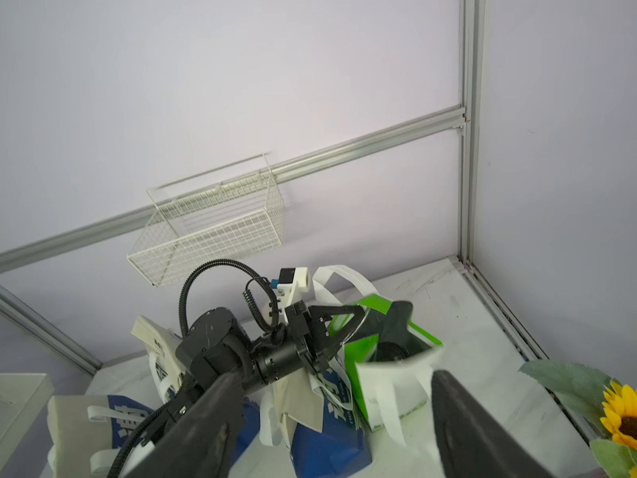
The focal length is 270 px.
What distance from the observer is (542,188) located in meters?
0.438

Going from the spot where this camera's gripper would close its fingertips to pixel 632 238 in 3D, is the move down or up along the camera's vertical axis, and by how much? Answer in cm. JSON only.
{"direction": "up", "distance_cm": 4.9}

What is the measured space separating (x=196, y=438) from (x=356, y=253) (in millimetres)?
695

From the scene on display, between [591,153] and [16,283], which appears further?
[16,283]

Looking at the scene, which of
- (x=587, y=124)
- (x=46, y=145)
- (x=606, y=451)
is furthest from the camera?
(x=46, y=145)

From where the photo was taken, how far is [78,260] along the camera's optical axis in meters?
0.686

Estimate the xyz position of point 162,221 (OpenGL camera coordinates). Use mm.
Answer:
(-352, 38, -625)

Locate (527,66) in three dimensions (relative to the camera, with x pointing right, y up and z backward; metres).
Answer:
(0.329, 0.252, -0.396)

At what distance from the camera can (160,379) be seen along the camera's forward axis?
0.514m

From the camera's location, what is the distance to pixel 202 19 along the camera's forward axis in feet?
1.479

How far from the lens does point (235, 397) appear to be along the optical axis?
0.094 metres

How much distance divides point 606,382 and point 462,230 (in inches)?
18.78

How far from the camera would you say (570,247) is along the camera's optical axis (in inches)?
16.36

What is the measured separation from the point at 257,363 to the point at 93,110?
0.525 metres

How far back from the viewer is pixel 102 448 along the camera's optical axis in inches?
17.20

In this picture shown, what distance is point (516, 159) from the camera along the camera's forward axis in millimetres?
477

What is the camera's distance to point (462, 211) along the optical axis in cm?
68.7

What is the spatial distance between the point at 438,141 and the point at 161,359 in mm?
703

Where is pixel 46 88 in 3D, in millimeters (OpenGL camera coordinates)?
(-472, 245, -487)

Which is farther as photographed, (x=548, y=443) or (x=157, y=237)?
(x=157, y=237)

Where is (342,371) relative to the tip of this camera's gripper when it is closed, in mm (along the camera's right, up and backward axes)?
(40, -177, -399)

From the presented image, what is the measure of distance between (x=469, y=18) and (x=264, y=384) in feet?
2.131

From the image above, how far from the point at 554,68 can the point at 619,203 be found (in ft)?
0.631

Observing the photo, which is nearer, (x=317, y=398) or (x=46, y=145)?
(x=317, y=398)

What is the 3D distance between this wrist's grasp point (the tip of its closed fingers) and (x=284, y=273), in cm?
34.3

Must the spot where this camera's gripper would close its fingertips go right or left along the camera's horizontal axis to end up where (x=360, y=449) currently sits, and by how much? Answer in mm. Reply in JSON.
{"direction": "right", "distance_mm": 63}

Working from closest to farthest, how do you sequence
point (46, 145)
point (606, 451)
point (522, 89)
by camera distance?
point (606, 451), point (522, 89), point (46, 145)
